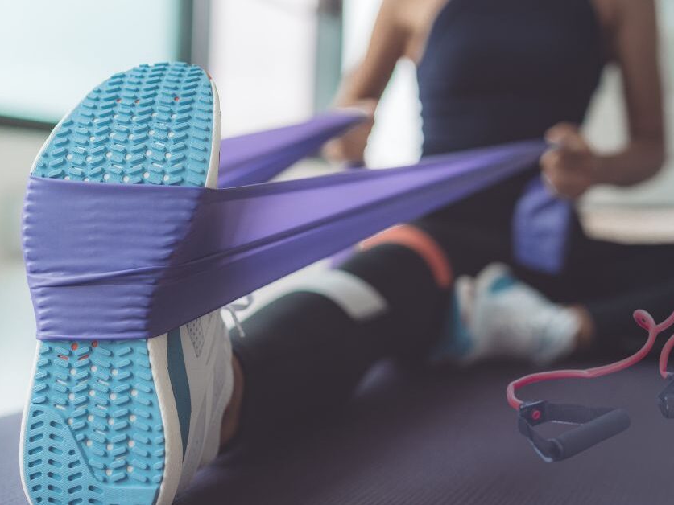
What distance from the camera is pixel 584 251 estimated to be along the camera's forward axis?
1112 mm

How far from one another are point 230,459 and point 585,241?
0.67 metres

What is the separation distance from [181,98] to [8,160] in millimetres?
2118

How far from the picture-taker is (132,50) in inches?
118

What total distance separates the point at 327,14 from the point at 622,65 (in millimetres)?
3165

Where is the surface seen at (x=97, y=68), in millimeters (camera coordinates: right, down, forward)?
(-896, -687, 2909)

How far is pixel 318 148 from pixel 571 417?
476 millimetres

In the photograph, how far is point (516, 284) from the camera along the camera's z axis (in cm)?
107

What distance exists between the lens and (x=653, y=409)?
2.00 feet

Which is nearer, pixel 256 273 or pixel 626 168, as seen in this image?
pixel 256 273

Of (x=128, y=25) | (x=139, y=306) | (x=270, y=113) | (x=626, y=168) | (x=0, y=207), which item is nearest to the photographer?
(x=139, y=306)

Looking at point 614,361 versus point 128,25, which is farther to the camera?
point 128,25

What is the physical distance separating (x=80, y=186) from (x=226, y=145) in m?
0.23

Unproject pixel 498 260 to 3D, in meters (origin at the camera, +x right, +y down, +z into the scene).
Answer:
(0.23, 0.01, 1.11)

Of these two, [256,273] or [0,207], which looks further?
[0,207]

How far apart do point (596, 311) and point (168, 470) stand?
2.38ft

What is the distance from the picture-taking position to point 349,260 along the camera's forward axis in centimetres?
93

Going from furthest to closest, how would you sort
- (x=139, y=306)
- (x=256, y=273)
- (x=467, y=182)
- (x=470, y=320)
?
(x=470, y=320), (x=467, y=182), (x=256, y=273), (x=139, y=306)

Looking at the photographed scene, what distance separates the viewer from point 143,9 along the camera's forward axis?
3018 mm

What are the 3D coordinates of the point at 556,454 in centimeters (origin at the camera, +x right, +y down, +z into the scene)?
(14, 13, 51)

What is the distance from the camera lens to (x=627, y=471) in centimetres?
61

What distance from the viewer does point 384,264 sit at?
0.92m

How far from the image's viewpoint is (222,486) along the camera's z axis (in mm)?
587
